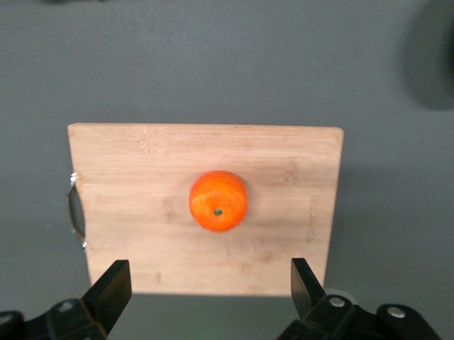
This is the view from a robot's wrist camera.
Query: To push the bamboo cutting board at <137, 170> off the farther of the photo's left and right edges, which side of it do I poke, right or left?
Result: left
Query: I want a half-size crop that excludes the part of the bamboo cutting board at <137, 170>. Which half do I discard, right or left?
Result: left
